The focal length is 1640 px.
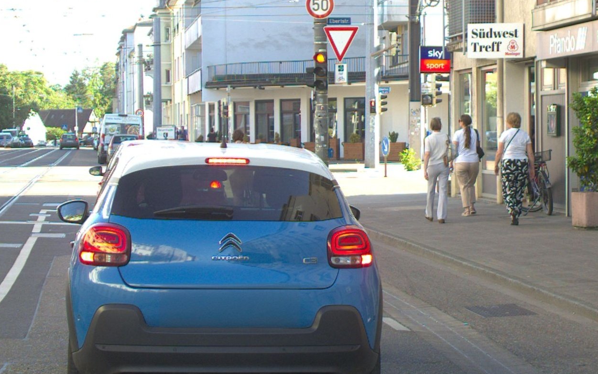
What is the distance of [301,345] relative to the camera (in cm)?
829

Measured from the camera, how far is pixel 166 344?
8.18m

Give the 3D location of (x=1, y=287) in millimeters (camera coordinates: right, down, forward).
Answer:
(-2978, 1001, 16442)

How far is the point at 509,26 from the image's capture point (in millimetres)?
28462

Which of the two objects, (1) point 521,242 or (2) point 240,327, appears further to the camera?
(1) point 521,242

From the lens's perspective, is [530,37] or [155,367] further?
[530,37]

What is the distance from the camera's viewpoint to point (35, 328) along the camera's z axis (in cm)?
1310

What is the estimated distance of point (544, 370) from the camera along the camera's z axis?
11.0 meters

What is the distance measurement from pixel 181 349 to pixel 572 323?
6.13m

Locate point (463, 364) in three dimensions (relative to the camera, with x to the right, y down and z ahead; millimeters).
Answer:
(1139, 1222, 11349)

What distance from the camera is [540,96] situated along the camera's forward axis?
2967 cm

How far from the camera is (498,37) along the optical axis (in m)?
28.5

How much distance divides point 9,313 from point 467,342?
13.5 feet

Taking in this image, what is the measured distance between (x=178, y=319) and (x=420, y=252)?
1353 centimetres

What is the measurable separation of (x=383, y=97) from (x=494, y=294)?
53.7 metres

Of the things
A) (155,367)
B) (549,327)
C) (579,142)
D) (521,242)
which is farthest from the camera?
(579,142)

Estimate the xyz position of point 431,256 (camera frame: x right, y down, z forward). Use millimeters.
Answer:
(1679, 875, 20727)

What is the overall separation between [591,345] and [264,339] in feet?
15.0

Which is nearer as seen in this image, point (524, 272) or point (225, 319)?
point (225, 319)

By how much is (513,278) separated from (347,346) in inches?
344

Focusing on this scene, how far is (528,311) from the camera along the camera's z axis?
14528mm

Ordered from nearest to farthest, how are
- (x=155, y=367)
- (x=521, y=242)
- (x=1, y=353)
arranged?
(x=155, y=367), (x=1, y=353), (x=521, y=242)

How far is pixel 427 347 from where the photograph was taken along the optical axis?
1221 centimetres
